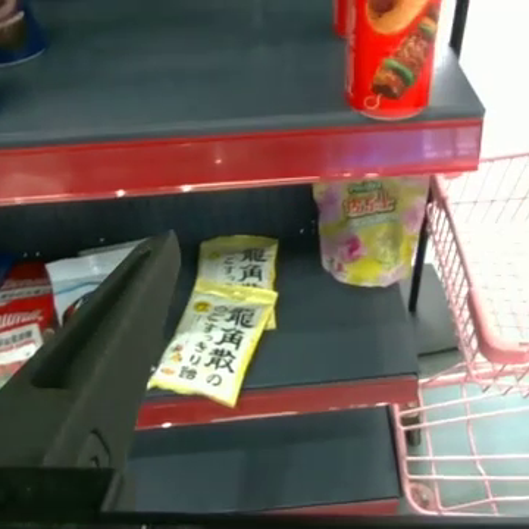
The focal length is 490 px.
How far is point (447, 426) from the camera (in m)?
1.09
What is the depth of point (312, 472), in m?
0.99
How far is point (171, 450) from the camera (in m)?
1.02
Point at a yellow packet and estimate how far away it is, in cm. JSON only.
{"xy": [213, 344], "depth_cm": 69.0}
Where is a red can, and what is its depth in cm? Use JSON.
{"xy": [393, 24], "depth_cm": 30.3}
